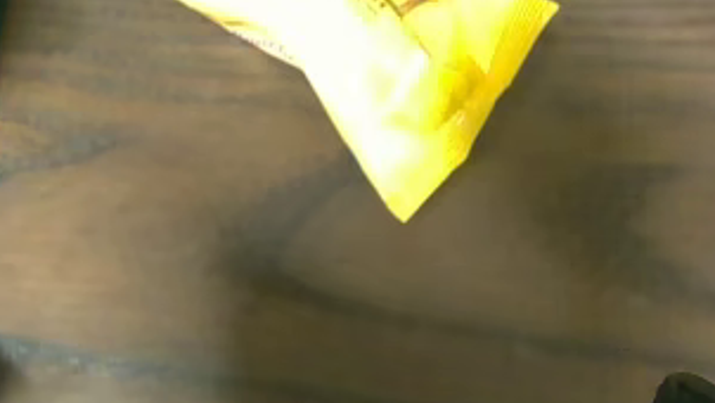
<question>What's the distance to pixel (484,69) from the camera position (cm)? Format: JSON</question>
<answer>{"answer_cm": 19.0}</answer>
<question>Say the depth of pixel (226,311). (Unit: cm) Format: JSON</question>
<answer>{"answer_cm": 20.2}</answer>
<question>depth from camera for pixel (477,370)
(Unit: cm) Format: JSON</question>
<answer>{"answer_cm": 20.4}</answer>
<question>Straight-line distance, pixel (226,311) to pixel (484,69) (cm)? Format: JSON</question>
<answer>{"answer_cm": 9.0}</answer>
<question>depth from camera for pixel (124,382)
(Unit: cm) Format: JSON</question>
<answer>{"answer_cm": 19.3}</answer>
